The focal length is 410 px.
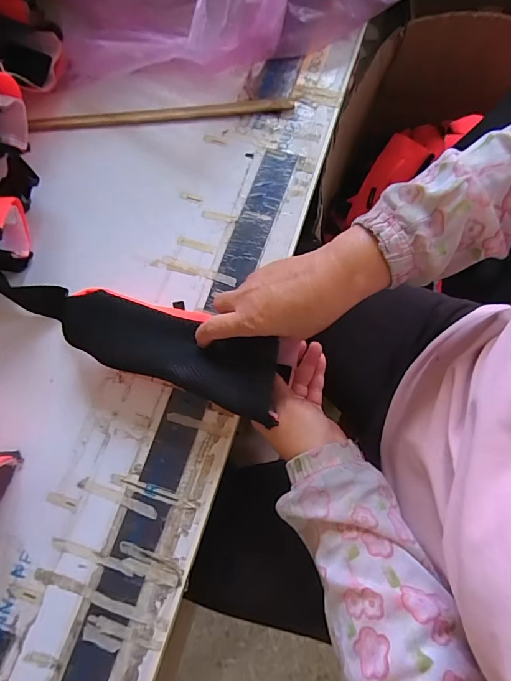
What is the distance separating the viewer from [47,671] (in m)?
0.378

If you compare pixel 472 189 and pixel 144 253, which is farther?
pixel 144 253

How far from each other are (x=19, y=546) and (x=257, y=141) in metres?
0.490

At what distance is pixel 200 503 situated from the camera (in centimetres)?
40.1

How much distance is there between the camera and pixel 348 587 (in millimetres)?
303

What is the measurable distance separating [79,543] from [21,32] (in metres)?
0.571

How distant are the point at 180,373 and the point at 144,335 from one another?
0.053m

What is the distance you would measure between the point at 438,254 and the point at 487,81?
0.903 metres

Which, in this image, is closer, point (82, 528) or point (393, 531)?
point (393, 531)

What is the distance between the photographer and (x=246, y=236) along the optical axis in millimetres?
456

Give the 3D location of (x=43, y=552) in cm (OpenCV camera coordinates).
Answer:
(-19.7, 19.6, 40.1)

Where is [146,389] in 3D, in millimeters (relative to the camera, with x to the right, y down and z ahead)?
(-111, 49, 427)

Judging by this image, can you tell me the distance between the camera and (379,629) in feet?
0.925

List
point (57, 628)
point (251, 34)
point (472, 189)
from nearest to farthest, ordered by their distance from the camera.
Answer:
1. point (472, 189)
2. point (57, 628)
3. point (251, 34)

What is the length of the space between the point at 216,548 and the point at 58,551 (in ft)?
0.561

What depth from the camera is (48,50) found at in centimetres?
48.1

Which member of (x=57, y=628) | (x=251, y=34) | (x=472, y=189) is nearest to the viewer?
(x=472, y=189)

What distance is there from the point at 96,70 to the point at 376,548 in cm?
57.3

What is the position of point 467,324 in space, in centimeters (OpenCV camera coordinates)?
(21.9, -1.7, 41.8)

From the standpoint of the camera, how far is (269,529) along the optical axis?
1.649ft

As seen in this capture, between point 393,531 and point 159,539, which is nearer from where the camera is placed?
point 393,531

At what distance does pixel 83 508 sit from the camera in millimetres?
407

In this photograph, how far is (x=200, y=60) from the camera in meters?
0.445
